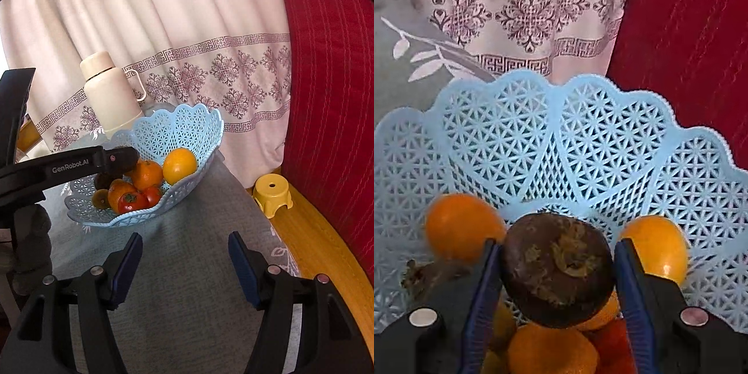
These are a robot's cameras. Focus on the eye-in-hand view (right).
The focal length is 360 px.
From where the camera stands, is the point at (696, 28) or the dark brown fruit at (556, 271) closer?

The dark brown fruit at (556, 271)

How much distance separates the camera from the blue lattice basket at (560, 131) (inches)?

About 8.8 inches

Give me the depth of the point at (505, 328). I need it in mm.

About 142 millimetres

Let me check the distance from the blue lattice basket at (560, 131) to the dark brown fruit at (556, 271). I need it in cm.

About 12.7 centimetres

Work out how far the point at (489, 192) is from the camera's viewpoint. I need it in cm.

About 21.2 centimetres

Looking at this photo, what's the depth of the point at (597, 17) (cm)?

About 81.3 centimetres

